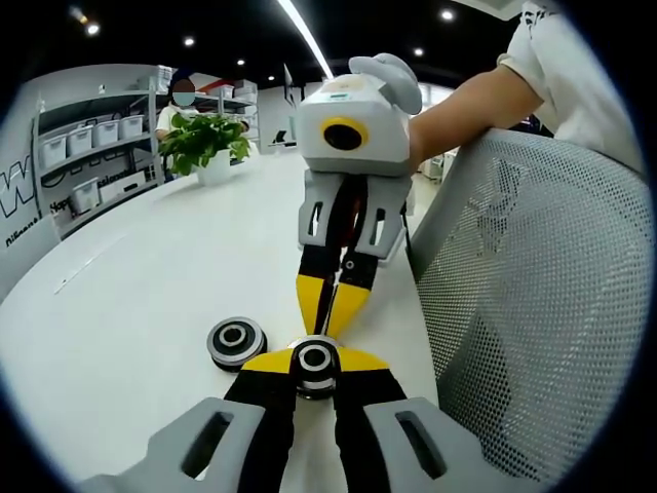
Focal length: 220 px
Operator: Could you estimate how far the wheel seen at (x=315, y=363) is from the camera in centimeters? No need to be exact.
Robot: 11 cm
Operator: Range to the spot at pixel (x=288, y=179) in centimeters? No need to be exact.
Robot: 67 cm
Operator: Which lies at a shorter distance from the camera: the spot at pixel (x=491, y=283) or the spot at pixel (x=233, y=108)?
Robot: the spot at pixel (x=491, y=283)
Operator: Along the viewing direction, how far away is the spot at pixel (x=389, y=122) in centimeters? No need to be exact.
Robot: 10 cm
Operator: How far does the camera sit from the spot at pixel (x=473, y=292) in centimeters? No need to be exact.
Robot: 15 cm
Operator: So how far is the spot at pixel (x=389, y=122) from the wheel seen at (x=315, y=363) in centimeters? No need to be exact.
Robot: 14 cm
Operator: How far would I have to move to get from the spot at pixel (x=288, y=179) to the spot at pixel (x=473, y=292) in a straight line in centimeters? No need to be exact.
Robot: 63 cm
